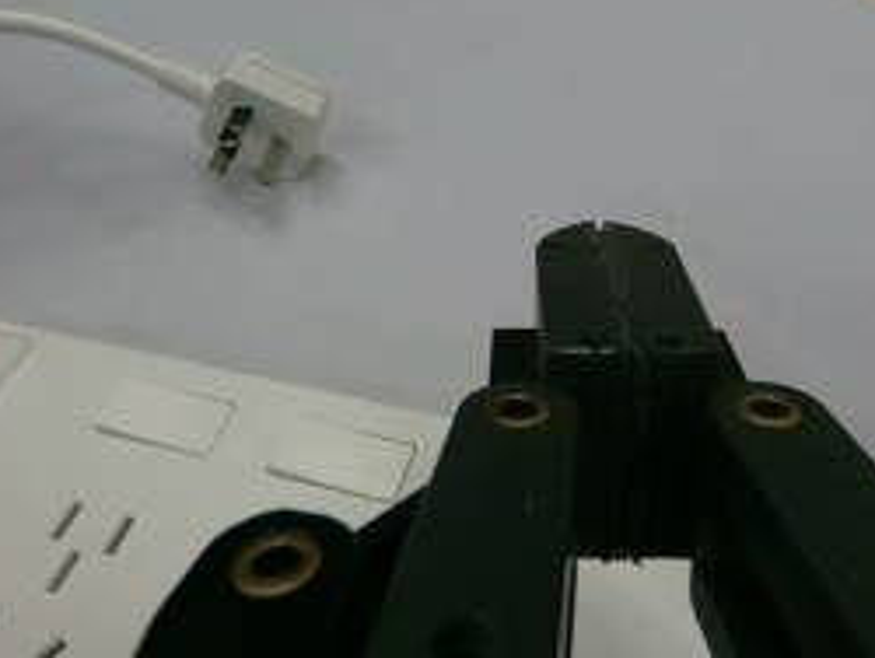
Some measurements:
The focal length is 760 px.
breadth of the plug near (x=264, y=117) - 3.5 cm
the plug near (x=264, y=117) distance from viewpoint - 24.3 cm
